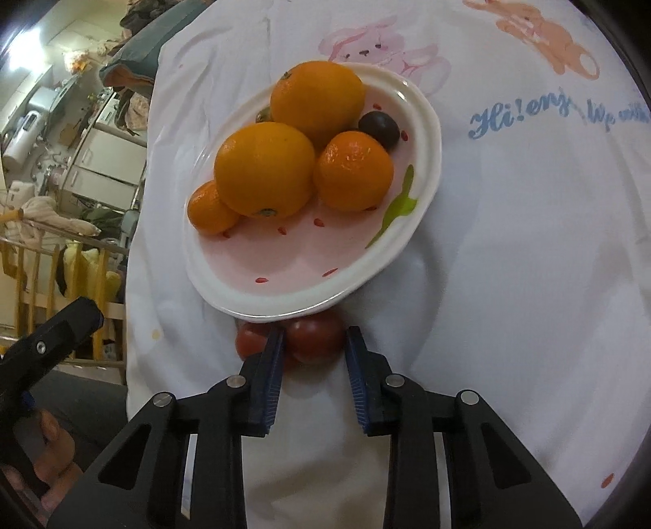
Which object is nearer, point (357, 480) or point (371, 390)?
point (371, 390)

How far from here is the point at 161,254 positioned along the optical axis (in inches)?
8.18

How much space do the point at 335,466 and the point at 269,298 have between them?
0.10m

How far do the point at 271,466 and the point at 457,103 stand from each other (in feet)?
0.82

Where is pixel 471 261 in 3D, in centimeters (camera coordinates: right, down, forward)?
(6.9, -0.4, 9.6)

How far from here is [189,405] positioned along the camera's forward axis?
67 mm

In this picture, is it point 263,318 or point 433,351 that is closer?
point 433,351

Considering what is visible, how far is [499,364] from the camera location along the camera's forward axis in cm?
7.8

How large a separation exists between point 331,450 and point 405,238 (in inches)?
4.53

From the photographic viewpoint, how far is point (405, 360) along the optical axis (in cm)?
10.8

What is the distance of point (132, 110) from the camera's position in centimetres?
50.5

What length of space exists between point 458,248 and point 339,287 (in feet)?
0.19

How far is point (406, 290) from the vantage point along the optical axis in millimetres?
116

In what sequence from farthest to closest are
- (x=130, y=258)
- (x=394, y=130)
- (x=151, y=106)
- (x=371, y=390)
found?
(x=151, y=106) > (x=130, y=258) > (x=394, y=130) > (x=371, y=390)

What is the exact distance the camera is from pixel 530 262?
7.7 centimetres

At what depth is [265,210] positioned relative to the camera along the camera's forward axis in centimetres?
13.2

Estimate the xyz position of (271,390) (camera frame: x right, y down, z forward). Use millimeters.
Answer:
(-15, 42, 80)

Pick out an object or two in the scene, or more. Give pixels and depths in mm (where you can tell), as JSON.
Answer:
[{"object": "wooden rail", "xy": [52, 276]}, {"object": "dark plum", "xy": [379, 128], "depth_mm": 122}]
